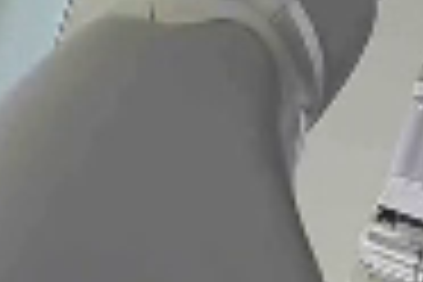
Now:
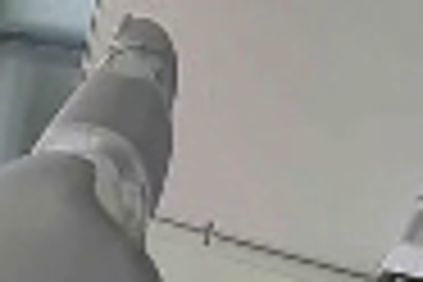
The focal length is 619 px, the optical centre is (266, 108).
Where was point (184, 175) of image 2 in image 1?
out of view
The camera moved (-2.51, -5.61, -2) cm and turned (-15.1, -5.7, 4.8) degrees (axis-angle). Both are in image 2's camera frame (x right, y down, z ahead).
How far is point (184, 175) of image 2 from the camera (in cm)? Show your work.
Same point in image 1: out of view, so can't triangulate
Depth: about 109.9 cm
